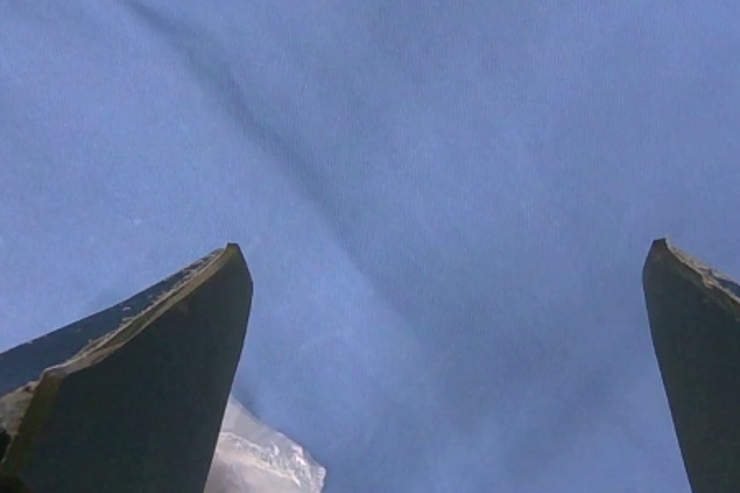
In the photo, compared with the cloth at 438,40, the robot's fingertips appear lower.
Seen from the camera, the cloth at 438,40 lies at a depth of 25.6cm.
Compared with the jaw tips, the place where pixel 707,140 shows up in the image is higher.
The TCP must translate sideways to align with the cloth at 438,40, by 0.3cm left.
